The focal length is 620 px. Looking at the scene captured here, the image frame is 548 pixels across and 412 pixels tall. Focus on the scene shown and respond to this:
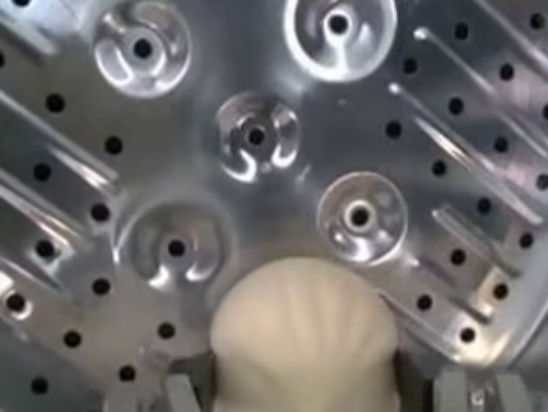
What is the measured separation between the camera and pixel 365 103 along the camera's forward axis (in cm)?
23.1

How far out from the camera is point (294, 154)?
0.753 ft

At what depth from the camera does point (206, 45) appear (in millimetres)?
222

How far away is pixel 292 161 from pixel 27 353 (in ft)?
0.39

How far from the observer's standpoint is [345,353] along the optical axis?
0.22m

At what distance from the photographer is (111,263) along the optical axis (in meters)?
0.23

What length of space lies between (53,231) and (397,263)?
12.8 cm

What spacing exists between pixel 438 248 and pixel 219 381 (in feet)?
0.32

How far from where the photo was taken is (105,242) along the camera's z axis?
0.738 ft

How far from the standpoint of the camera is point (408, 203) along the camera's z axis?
0.775 feet

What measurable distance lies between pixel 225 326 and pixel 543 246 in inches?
5.08

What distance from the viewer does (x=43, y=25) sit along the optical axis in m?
0.21

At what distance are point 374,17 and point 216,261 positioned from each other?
0.11 meters

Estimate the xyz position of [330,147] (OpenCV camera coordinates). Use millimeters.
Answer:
(21, -22, 231)

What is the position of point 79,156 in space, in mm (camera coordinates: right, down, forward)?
(-69, -17, 221)

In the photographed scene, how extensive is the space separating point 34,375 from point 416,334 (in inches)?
5.82

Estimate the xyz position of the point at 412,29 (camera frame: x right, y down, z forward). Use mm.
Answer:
(51, -65, 229)

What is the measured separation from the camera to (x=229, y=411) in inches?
8.66
